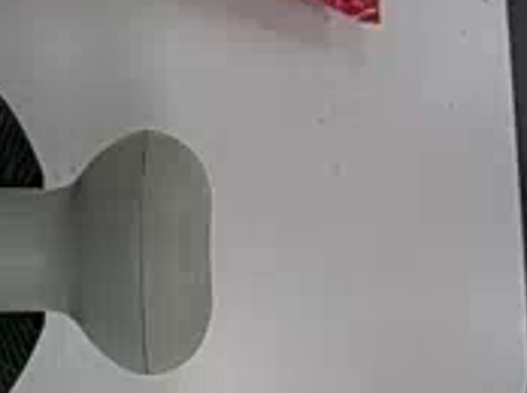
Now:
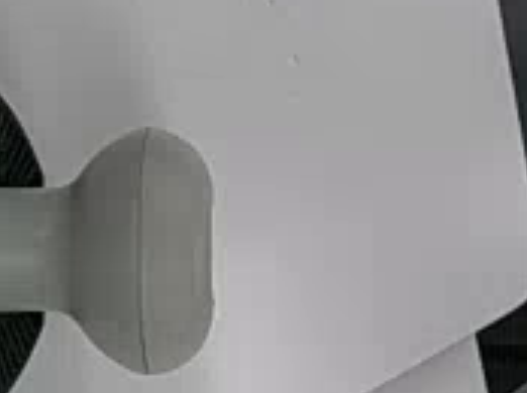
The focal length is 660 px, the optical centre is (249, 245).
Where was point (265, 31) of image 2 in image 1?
[311, 145]
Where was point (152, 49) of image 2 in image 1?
[218, 149]
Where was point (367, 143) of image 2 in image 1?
[386, 251]
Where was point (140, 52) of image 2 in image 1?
[208, 151]
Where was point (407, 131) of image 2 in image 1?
[421, 245]
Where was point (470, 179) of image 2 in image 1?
[473, 295]
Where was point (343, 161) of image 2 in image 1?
[363, 265]
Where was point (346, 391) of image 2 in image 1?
out of view
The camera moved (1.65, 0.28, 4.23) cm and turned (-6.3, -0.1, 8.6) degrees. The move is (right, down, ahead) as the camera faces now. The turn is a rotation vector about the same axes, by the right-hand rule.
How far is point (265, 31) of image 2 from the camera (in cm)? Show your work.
Match in image 1: (311, 145)
Lens distortion: small
With the camera's turn undone = (311, 145) rotated by (6.3, 0.1, -8.6) degrees = (292, 61)
Shift in y = 61 - 31 = 30 px
Pixels from centre = 61 - 245 = -184 px
Depth = (focal length * move down - pixels from centre * move ahead) / shift = (660 * 0.28 - (-184) * 4.23) / 30 = (184.8 - (-778.32)) / 30 = 963.12 / 30 = 32.1 cm
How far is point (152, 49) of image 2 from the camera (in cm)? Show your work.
Match in image 1: (218, 149)
Lens distortion: small
With the camera's turn undone = (218, 149) rotated by (6.3, 0.1, -8.6) degrees = (199, 79)
Shift in x = 199 - 152 = 47 px
Pixels from centre = 199 - 249 = -50 px
Depth = (focal length * move right - pixels from centre * move ahead) / shift = (660 * 1.65 - (-50) * 4.23) / 47 = (1089 - (-211.5)) / 47 = 1300.5 / 47 = 27.7 cm
